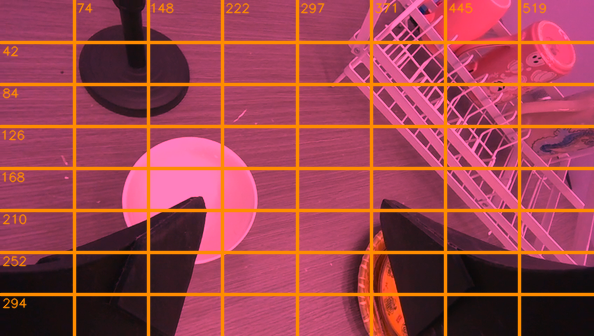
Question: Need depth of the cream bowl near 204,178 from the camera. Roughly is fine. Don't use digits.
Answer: thirty-two centimetres

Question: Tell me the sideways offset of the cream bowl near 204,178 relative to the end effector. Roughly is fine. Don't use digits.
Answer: ten centimetres to the left

